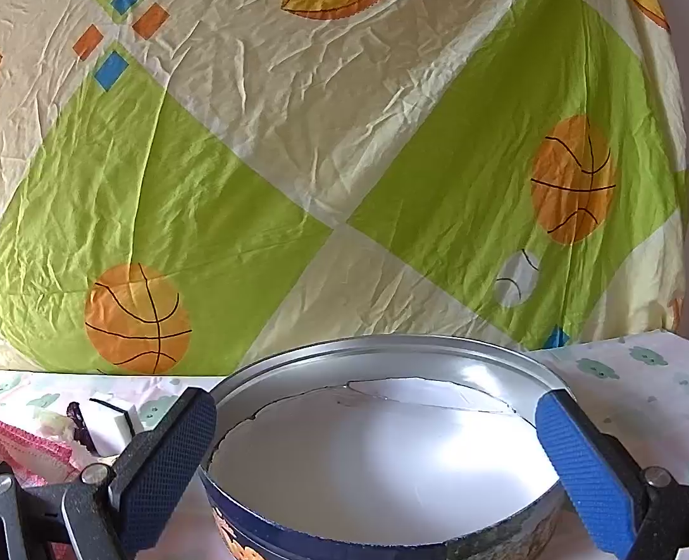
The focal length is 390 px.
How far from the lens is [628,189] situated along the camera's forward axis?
41.1cm

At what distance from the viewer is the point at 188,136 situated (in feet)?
1.208

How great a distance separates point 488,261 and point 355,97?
0.799 ft

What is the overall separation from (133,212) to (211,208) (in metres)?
0.093

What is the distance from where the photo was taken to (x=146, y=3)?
1.082 feet

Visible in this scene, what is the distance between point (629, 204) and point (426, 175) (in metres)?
0.294

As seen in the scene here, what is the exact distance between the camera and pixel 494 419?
0.314 m

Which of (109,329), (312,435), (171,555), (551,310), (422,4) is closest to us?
(171,555)

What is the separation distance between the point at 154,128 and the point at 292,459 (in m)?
0.354

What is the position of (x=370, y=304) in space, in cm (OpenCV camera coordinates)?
(3.0, 2.8, 45.2)

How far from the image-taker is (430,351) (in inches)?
14.81

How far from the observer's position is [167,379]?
44.4 cm

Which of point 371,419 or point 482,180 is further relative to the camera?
point 482,180

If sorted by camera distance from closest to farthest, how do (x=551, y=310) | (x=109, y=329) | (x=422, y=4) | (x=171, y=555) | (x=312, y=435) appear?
(x=171, y=555), (x=312, y=435), (x=422, y=4), (x=109, y=329), (x=551, y=310)

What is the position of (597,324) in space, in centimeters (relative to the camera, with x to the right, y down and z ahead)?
(34.9, 6.2, 45.4)

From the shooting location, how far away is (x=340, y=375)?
394 mm

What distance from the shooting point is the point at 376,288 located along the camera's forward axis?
44.7cm

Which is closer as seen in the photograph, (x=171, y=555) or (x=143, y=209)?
(x=171, y=555)

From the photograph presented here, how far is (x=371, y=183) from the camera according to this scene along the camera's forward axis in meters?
0.400

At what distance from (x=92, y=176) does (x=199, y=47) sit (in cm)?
18.6

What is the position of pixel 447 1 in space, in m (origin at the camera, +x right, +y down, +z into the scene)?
(0.113, -0.325, 0.355)

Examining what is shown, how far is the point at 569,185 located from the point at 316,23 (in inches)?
13.97

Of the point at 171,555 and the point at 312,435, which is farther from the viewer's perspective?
the point at 312,435
